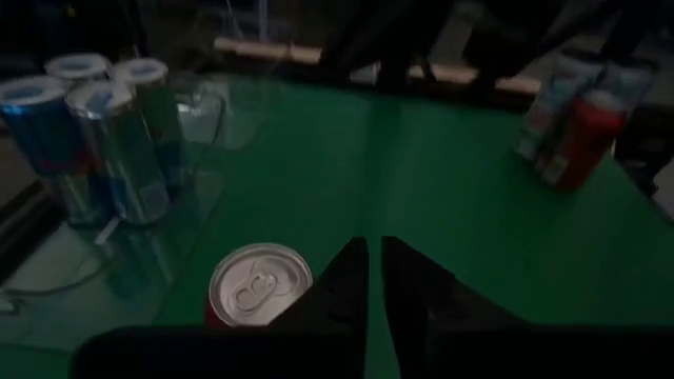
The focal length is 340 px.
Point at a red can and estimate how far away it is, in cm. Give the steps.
Pixel: (581, 140)
Edges: (560, 125), (602, 154)
Size in pixels = sqrt((602 - 560)^2 + (154 - 125)^2) = 51 px
Actual size: about 6.2 cm
Distance from the camera = focal length * actual size / size in pixels = 340 * 6.2 / 51 = 41.3 cm
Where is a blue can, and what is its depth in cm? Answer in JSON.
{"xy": [43, 126], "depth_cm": 27.4}
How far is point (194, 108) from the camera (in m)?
0.535
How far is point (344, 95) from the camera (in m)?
0.624
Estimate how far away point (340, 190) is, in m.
0.431
